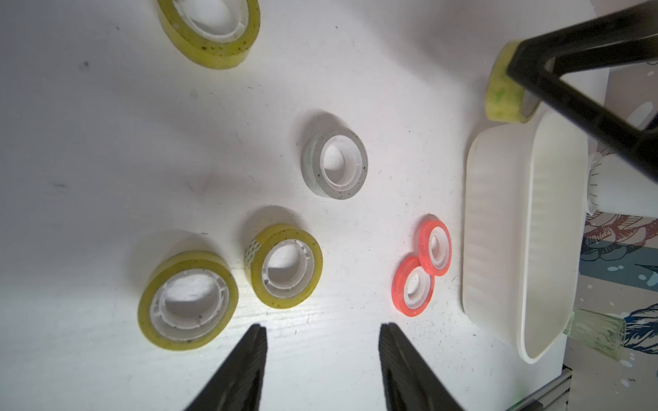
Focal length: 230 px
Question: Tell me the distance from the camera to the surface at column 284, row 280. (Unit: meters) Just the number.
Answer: 0.159

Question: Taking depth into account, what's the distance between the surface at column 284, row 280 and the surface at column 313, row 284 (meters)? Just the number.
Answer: 0.020

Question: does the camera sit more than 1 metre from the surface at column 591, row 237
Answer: no

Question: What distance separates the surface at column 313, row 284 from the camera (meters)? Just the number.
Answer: 0.155

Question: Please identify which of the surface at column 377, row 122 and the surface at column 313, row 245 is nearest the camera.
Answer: surface at column 313, row 245

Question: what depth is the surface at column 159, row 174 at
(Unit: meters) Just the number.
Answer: 0.121

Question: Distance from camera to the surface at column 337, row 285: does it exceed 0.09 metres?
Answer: yes

